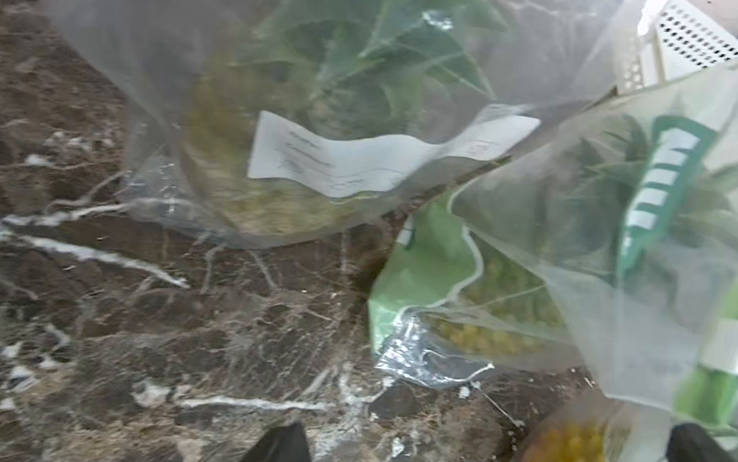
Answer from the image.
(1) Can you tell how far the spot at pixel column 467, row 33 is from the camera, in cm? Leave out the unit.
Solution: 15.1
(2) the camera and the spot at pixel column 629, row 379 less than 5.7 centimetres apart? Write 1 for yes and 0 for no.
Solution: 0
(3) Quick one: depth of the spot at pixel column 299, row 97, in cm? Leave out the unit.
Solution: 16.8
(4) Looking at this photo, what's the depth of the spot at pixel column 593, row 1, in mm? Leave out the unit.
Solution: 158
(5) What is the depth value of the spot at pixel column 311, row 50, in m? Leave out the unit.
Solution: 0.149
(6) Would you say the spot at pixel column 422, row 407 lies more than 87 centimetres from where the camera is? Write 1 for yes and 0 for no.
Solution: 0
